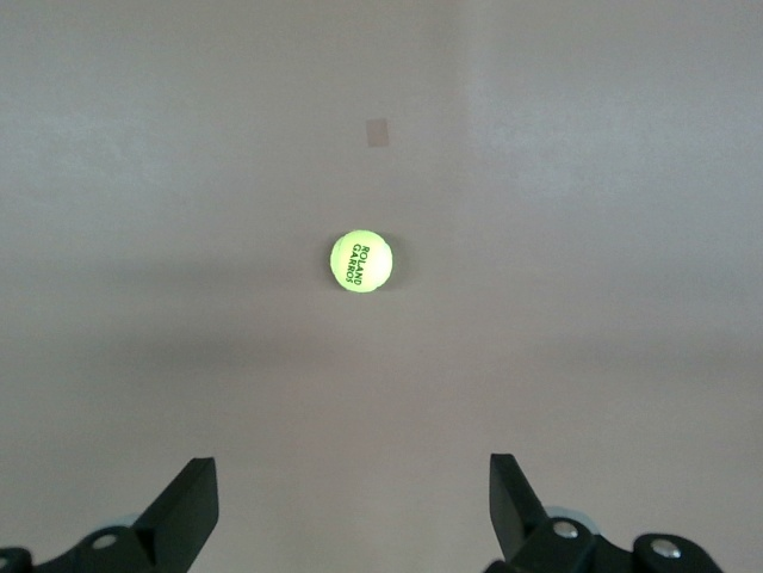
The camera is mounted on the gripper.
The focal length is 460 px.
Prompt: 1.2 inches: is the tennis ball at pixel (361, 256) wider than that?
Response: yes

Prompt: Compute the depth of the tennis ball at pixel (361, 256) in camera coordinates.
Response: 49 centimetres

